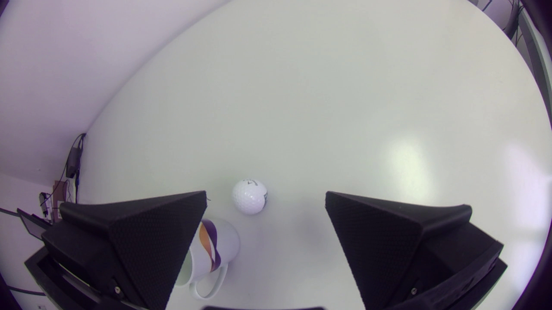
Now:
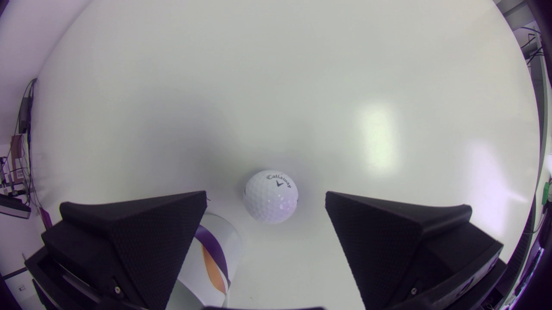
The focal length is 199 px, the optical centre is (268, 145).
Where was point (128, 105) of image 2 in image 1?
[168, 152]
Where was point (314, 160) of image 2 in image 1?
[281, 172]
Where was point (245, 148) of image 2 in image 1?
[239, 170]
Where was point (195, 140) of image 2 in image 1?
[210, 169]
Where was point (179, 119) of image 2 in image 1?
[201, 157]
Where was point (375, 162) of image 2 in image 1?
[327, 166]
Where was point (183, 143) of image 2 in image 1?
[203, 172]
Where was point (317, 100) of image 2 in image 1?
[280, 132]
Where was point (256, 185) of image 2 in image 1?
[238, 186]
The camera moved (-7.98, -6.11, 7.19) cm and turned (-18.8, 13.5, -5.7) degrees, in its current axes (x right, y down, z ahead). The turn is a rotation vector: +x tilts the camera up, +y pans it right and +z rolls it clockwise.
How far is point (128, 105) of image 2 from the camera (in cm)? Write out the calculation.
Same point in image 1: (168, 152)
Lens distortion: too large to triangulate
Depth ≈ 19.8 cm
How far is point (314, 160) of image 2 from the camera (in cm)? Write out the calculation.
Same point in image 1: (281, 172)
Lens distortion: small
Without the rotation = (281, 172) rotated by (18.8, -13.5, 5.7) degrees = (234, 105)
Parallax in x = 234 - 314 = -80 px
Pixels from centre = 234 - 268 = -34 px
Depth = (focal length · move right - pixels from centre · move ahead) / parallax = (199 · (-7.98) - (-34) · 7.19) / (-80) = (-1588.02 - (-244.46)) / (-80) = -1343.56 / (-80) = 16.8 cm
